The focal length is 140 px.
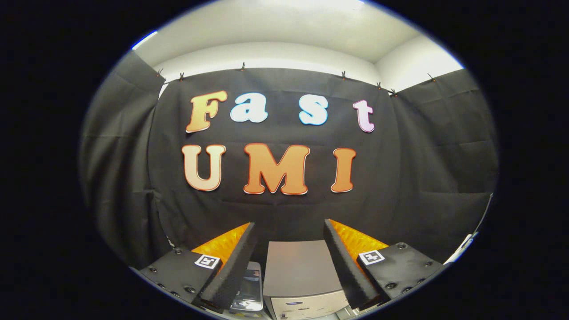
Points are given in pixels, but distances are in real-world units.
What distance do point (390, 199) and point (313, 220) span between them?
660mm

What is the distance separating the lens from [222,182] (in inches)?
31.42

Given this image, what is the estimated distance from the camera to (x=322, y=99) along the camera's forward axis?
2.853ft

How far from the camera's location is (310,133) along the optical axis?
33.54 inches

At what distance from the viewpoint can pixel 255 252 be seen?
779mm

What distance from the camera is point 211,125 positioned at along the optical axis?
2.636ft

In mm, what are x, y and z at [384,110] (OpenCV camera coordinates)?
(817, -499, 943)

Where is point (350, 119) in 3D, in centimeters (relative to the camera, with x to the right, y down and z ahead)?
(42.9, -33.8, 88.8)

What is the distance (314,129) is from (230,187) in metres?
0.655

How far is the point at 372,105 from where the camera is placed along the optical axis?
0.929 m

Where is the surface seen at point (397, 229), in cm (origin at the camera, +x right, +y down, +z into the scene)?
(92.5, 65.5, 80.0)

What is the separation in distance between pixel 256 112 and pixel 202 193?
688mm

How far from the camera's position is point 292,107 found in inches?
33.58

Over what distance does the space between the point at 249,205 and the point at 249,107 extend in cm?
69.3

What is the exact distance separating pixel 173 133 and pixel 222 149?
461mm

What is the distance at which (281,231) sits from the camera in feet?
2.659

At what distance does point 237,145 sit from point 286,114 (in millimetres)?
368

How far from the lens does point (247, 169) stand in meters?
0.811
